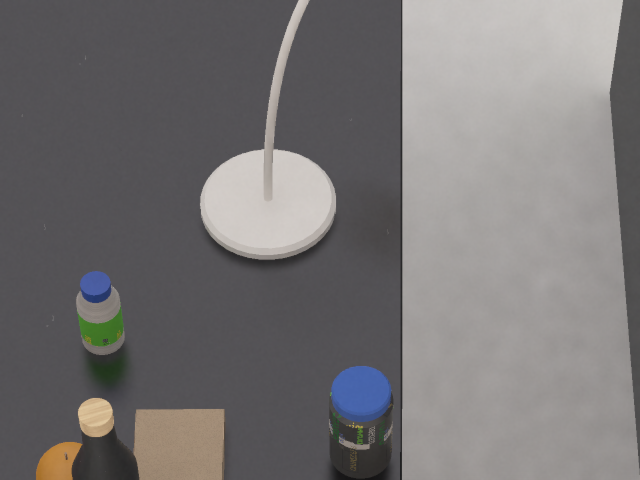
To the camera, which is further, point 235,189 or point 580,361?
point 580,361

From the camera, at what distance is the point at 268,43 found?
2.463 metres

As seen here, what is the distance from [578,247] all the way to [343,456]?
50.15 inches

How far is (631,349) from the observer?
3.140 m

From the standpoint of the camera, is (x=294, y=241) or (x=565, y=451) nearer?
(x=294, y=241)

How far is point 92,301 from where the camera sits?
2.137 metres

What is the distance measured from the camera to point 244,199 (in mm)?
2298

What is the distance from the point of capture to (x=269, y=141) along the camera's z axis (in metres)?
2.227

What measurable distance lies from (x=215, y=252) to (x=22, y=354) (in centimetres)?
23.3

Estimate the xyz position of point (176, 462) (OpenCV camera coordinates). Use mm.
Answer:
(-139, 216, 2089)

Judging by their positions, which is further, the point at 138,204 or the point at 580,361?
the point at 580,361

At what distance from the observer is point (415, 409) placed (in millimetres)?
3098

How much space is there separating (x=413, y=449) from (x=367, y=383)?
1.040 meters

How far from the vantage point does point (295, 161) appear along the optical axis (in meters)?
2.330

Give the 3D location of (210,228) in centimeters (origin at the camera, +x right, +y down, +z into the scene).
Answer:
(-11.6, -1.2, 227.9)

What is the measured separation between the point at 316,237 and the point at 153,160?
0.707 feet

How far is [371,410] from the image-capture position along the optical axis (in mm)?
2014
